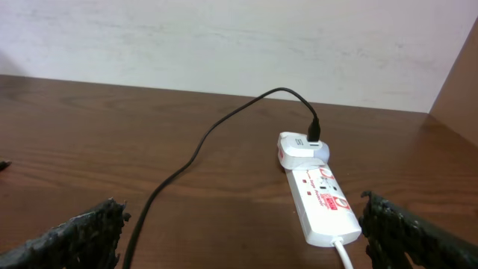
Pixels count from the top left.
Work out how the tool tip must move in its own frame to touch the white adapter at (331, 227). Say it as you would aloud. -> Right: eleven centimetres, down: fourteen centimetres, forward: thirteen centimetres.
